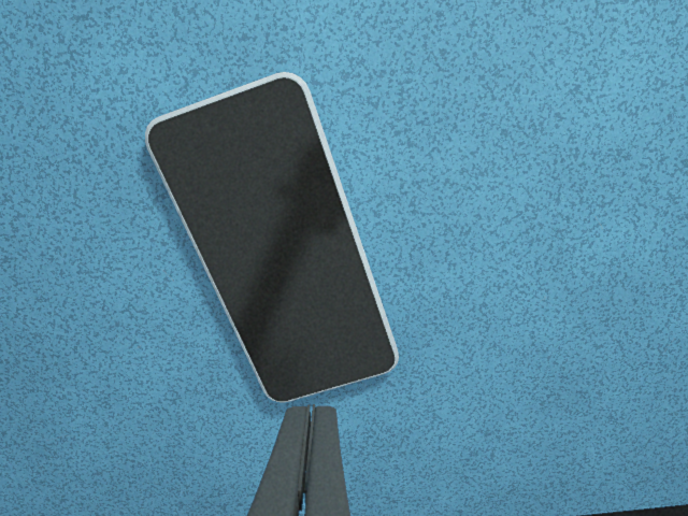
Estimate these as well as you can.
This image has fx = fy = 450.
Please report the distance between the lens and the spot at pixel (148,335). I need it in cm.
Answer: Close to 22.7 centimeters.
What distance separates the phone at (275,235) from the camera, in cm?
Answer: Estimated at 20.1 centimeters.
What is the distance between the camera and the spot at pixel (153,2), in cm?
Answer: The spot at pixel (153,2) sits about 17.6 centimeters away.
